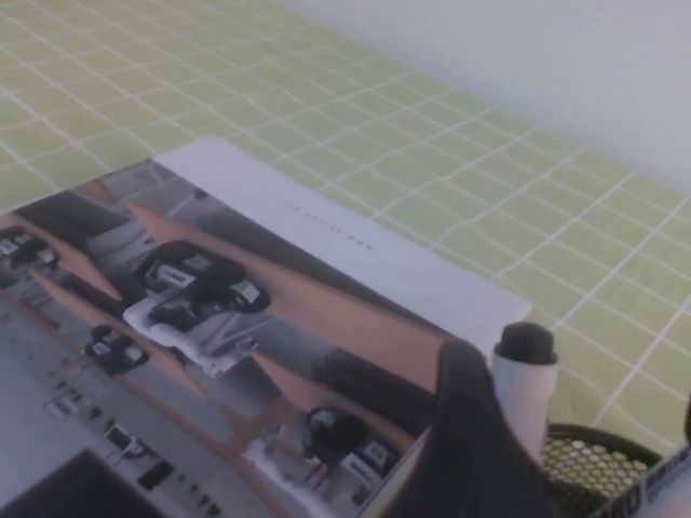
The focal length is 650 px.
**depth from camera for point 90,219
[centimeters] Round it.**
31 cm.

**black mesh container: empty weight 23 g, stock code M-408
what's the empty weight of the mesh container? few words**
23 g

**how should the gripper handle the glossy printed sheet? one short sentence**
Grip it lightly by an edge so it doesn't crease or tear.

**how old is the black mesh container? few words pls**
Can't tell from the photo

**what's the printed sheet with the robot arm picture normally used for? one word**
Reading

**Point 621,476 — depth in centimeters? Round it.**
20 cm.

